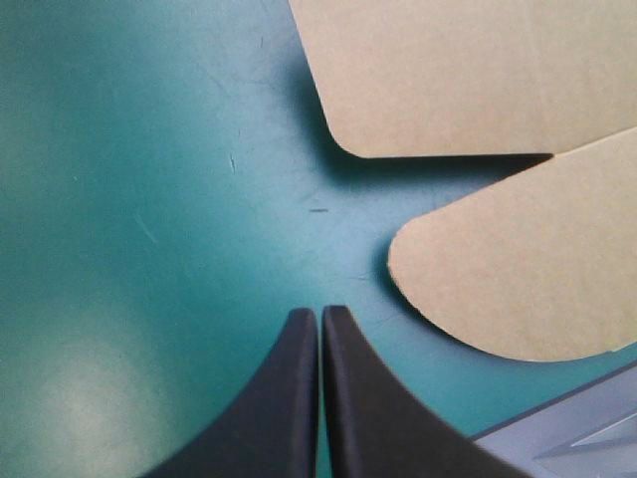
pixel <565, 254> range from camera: 0.23 meters
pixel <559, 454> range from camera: 0.24 meters
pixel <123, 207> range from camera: 0.25 meters
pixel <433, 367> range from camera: 0.24 meters
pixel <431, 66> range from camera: 0.22 meters
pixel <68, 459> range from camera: 0.23 meters
